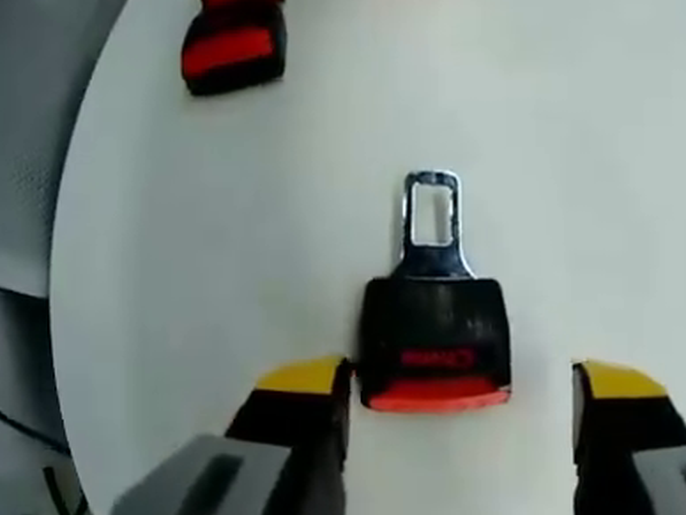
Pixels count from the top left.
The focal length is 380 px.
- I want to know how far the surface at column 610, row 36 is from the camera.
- roughly 154 millimetres
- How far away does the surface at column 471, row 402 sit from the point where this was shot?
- roughly 110 millimetres
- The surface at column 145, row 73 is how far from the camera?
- roughly 180 millimetres
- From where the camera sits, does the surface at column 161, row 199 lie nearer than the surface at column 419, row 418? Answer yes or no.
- no
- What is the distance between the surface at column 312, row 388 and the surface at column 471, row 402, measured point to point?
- roughly 52 millimetres
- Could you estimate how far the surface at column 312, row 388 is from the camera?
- roughly 96 millimetres
